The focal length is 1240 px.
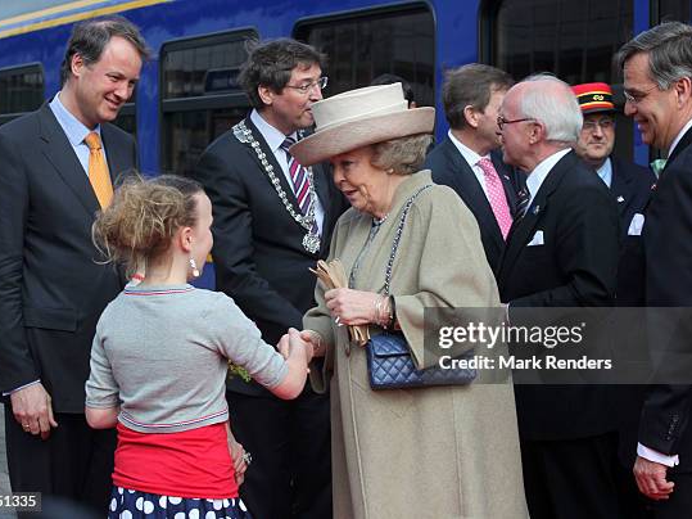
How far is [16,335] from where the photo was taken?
144 inches

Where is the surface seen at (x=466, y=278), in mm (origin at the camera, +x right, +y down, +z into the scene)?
(306, 47, 3149)

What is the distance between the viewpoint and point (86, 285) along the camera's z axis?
380 centimetres

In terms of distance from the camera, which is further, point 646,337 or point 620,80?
point 620,80

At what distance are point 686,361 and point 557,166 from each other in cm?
93

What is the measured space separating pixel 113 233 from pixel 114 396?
451 mm

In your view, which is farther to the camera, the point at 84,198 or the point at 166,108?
the point at 166,108

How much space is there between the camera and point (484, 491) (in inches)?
128

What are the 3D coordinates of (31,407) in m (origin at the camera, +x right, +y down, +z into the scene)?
(-0.93, 0.44, 3.67)

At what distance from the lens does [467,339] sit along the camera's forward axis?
10.5 ft

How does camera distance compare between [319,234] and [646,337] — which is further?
[319,234]

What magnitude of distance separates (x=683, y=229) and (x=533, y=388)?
958 mm

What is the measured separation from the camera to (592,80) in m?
4.92

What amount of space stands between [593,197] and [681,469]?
0.95 metres

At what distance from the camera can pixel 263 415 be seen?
4.48m

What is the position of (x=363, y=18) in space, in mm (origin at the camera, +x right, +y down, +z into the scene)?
(88, -1183, 6109)

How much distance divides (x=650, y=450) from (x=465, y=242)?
0.69m

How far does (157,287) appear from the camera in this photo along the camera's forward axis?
10.3 feet

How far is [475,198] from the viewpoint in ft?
14.7

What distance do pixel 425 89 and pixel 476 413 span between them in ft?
9.09

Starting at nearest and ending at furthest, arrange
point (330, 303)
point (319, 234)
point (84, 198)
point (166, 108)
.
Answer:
point (330, 303) → point (84, 198) → point (319, 234) → point (166, 108)

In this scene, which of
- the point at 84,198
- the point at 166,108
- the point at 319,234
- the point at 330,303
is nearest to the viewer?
the point at 330,303

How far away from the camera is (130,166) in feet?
13.4
